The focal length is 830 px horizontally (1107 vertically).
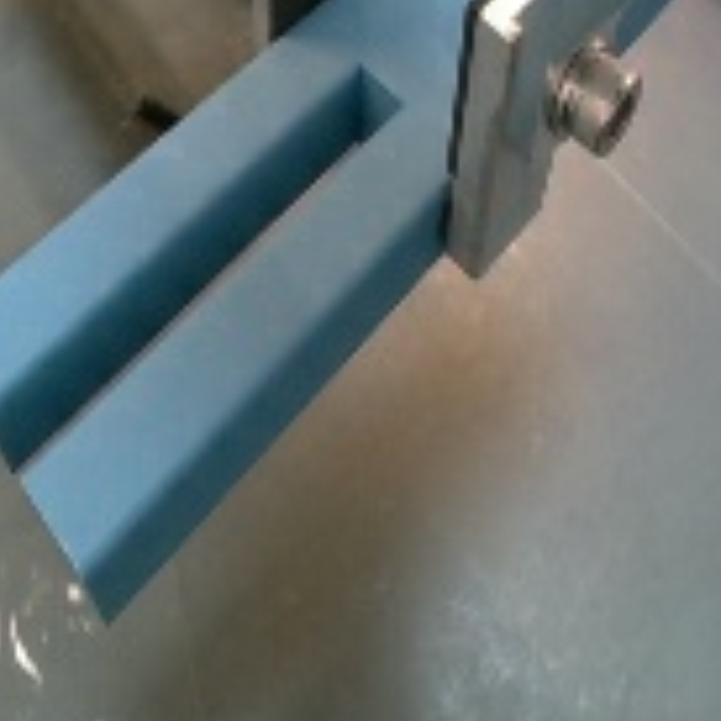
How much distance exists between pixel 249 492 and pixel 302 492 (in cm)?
1.4

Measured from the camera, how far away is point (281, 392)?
0.120 metres

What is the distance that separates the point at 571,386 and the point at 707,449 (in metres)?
0.039

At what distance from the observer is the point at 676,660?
0.206 meters

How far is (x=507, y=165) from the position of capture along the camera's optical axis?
0.119 meters

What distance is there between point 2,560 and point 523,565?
0.133 meters

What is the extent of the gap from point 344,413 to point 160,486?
126mm

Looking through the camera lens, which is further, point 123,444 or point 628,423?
point 628,423

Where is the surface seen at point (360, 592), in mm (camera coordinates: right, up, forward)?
(0, -43, 211)

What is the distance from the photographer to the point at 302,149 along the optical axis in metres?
0.139

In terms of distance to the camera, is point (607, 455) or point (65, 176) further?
point (65, 176)

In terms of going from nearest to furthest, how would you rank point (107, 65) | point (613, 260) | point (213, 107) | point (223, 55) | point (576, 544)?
1. point (213, 107)
2. point (576, 544)
3. point (107, 65)
4. point (613, 260)
5. point (223, 55)

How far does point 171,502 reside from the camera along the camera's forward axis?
0.366 ft

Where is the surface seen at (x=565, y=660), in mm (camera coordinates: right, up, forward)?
(50, -54, 205)

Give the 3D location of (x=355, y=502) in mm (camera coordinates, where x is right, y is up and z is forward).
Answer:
(-2, -28, 221)

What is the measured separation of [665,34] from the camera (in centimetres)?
30.8

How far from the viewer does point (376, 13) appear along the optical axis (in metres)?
0.145

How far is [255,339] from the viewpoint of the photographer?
0.117 m

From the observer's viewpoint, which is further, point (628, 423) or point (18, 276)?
point (628, 423)

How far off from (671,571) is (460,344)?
0.238 feet

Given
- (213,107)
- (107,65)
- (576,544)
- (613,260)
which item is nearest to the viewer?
(213,107)

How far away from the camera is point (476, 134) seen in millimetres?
115

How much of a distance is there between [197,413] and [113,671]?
107 mm
